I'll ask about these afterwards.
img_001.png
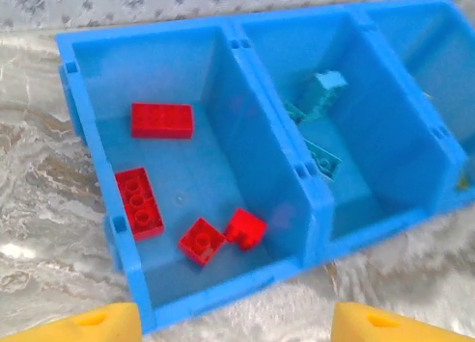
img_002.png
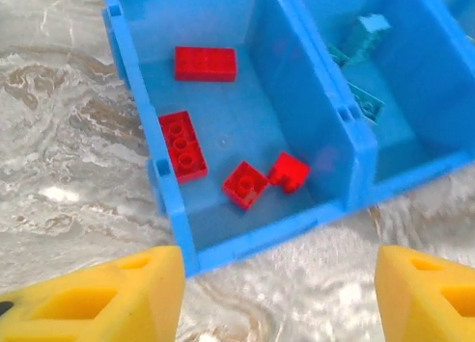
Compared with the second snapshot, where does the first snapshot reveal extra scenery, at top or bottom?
Top.

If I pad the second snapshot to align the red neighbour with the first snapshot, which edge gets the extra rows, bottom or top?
Top.

